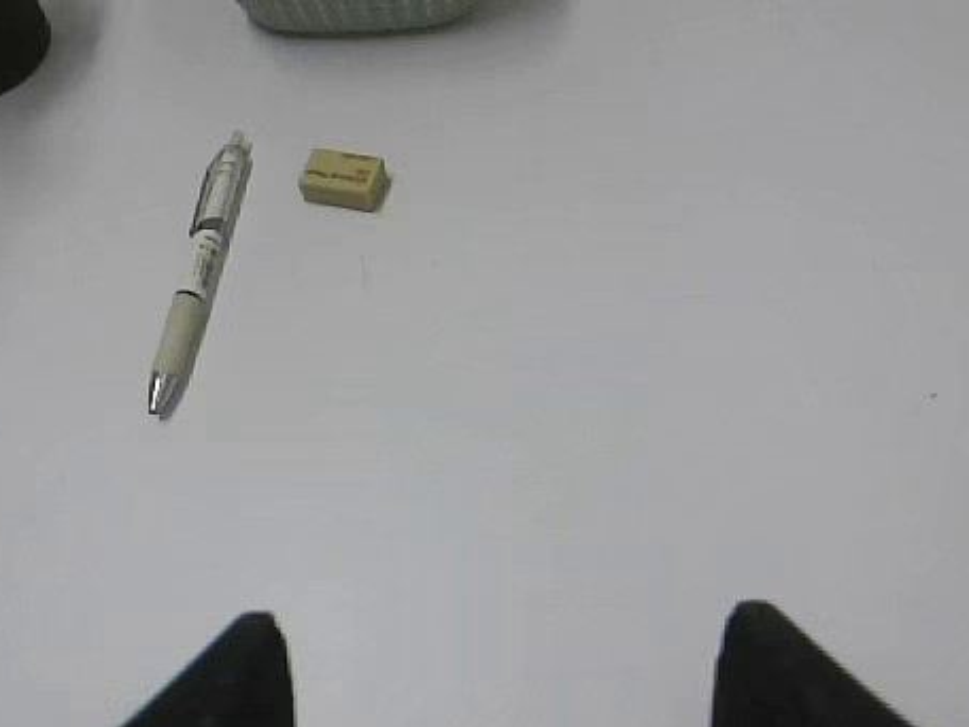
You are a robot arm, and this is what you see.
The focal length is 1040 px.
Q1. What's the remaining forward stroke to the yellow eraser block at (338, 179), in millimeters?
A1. 342 millimeters

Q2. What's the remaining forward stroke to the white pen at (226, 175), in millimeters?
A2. 362 millimeters

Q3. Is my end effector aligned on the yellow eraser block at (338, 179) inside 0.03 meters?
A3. no

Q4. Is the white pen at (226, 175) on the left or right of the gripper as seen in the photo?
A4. left

